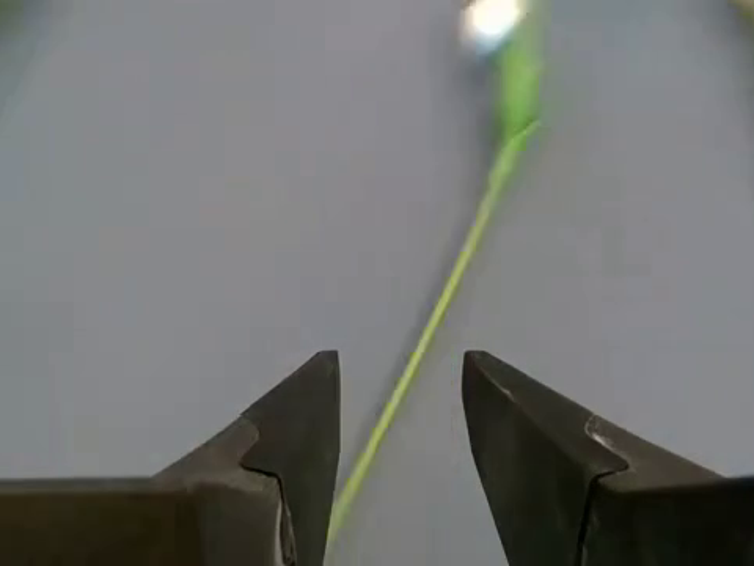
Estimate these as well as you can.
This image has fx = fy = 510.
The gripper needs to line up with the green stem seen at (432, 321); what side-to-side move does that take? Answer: right 2.5 cm
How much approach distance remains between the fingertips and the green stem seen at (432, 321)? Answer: 11.9 cm
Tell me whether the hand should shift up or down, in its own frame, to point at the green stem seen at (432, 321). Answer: down
